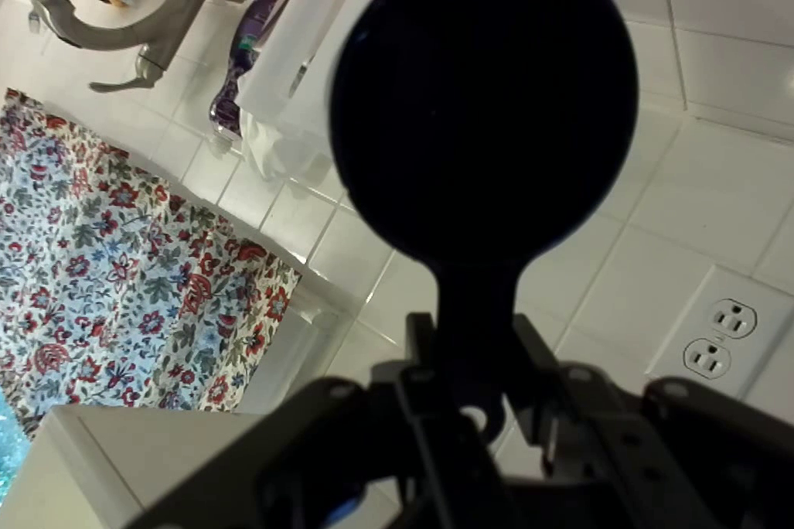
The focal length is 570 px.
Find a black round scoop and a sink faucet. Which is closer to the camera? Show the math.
Black round scoop: pixel (485, 99), depth ≈ 13.6 cm
Sink faucet: pixel (159, 32), depth ≈ 89.0 cm
Comparison: 13.6 < 89.0
Answer: black round scoop
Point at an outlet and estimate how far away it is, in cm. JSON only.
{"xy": [736, 318], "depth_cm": 48.3}
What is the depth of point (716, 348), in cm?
48.7
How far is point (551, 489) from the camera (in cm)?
9.4
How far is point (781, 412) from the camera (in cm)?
45.5
